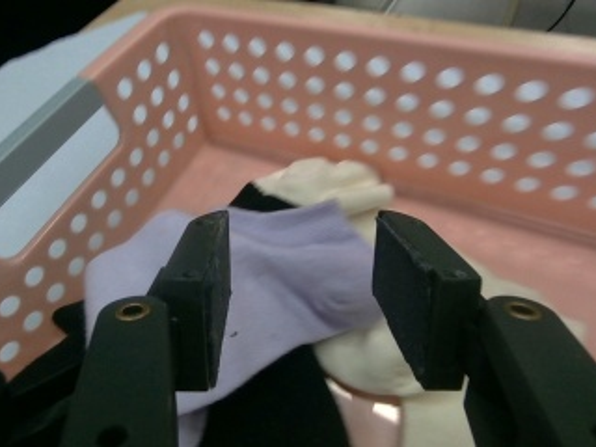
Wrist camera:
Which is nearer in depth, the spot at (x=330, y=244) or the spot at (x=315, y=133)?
the spot at (x=330, y=244)
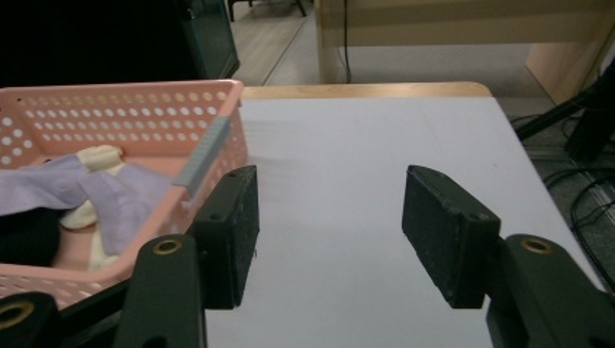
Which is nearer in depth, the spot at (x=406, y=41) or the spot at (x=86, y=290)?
the spot at (x=86, y=290)
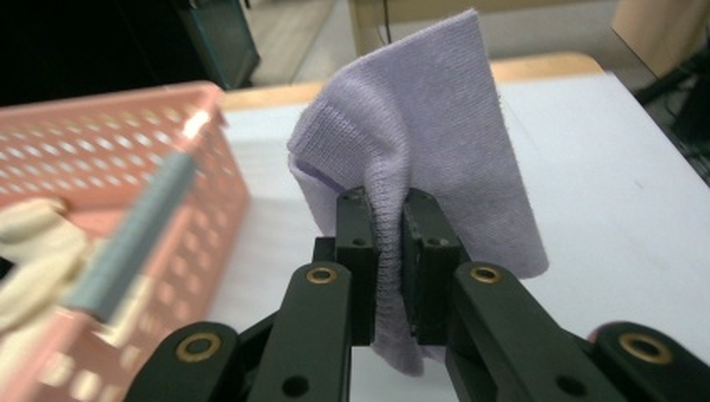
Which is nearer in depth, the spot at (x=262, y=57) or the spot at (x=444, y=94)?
the spot at (x=444, y=94)
